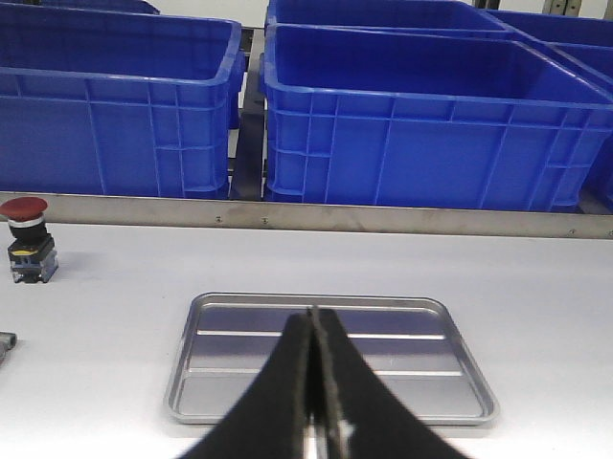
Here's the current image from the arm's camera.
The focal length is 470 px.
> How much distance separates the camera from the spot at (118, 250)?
522mm.
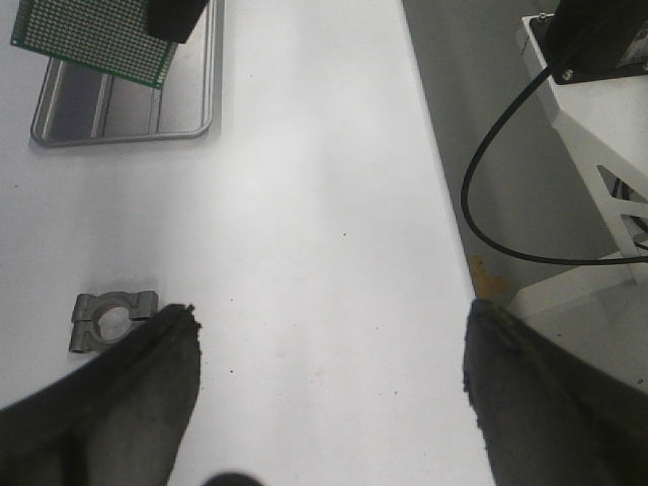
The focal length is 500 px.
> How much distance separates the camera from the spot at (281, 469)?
290mm.
